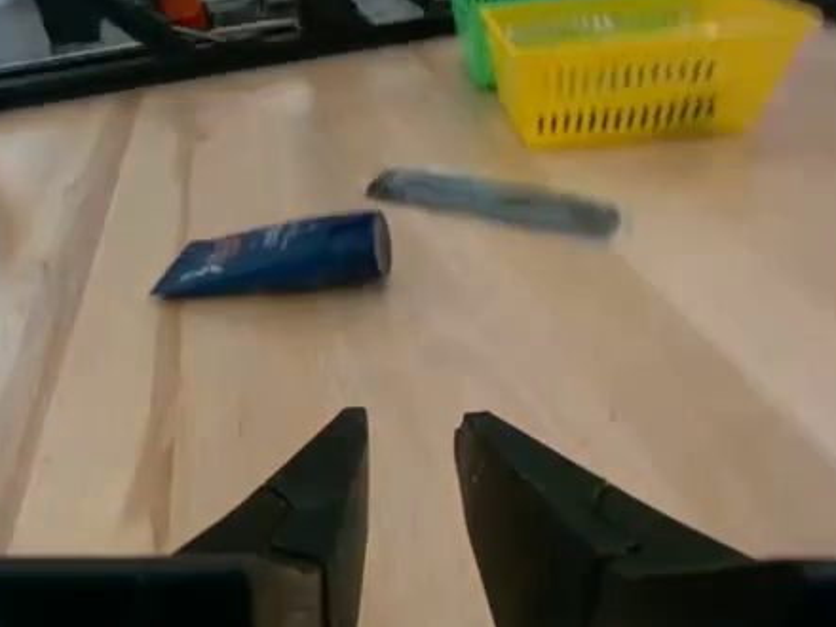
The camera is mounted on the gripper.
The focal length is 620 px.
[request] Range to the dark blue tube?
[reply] 0.253 metres.
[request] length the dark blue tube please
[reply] 0.100 metres.
